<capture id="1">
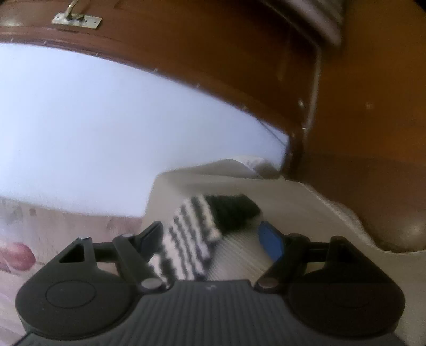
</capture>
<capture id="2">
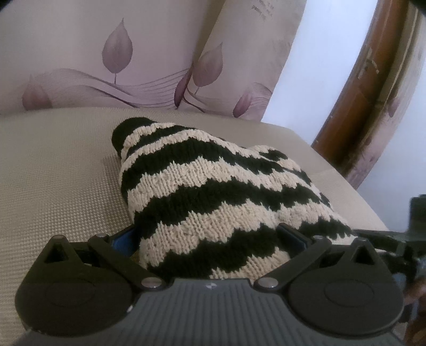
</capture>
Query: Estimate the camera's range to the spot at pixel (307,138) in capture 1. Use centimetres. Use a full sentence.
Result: Seen from the camera, the spot at pixel (307,138) in capture 1 lies at a depth of 70.7cm.
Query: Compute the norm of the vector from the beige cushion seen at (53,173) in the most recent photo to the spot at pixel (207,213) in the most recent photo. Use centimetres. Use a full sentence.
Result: Taking depth into account, the beige cushion seen at (53,173) in the most recent photo and the spot at pixel (207,213) in the most recent photo are 17.5cm apart.
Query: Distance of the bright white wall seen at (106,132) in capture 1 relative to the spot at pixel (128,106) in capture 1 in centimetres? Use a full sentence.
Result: As the crow flies, the spot at pixel (128,106) in capture 1 to the bright white wall seen at (106,132) in capture 1 is 9.4cm.
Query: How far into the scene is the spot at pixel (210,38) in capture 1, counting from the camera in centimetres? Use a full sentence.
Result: The camera is separated from the spot at pixel (210,38) in capture 1 by 53.9cm.
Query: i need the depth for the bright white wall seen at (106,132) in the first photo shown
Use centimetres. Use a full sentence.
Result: The bright white wall seen at (106,132) in the first photo shown lies at roughly 47.6cm from the camera.
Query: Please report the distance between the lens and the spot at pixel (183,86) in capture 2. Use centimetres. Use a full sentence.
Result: The camera sees the spot at pixel (183,86) in capture 2 at a depth of 35.5cm.
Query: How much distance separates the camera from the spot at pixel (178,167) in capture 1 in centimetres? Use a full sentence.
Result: The camera's distance to the spot at pixel (178,167) in capture 1 comes out to 58.4cm.
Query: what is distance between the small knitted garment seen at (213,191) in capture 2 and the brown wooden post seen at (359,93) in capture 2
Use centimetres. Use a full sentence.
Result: The 3D distance between the small knitted garment seen at (213,191) in capture 2 and the brown wooden post seen at (359,93) in capture 2 comes to 106.8cm.
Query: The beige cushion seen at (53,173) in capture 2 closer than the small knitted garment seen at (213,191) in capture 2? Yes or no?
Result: No
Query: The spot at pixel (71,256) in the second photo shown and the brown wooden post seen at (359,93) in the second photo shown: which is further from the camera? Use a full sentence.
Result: Of the spot at pixel (71,256) in the second photo shown and the brown wooden post seen at (359,93) in the second photo shown, the one farther from the camera is the brown wooden post seen at (359,93) in the second photo shown.
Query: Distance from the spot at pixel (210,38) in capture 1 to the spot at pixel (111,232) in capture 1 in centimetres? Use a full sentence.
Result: The spot at pixel (111,232) in capture 1 and the spot at pixel (210,38) in capture 1 are 68.8cm apart.
